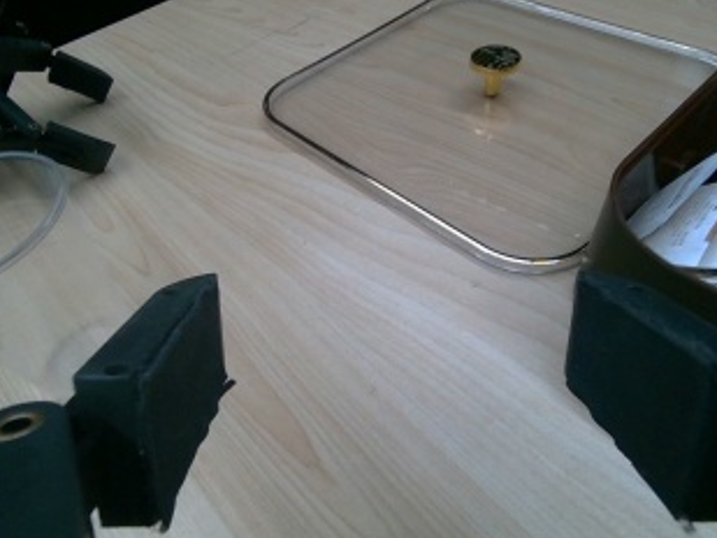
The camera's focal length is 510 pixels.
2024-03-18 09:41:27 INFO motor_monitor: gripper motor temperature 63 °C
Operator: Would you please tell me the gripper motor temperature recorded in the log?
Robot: 63 °C
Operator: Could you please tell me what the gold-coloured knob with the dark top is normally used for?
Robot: Lifting the lid
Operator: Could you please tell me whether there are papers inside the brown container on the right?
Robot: Yes, there are.
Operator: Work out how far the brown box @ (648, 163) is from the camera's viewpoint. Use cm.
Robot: 21.1 centimeters
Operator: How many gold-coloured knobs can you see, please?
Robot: One
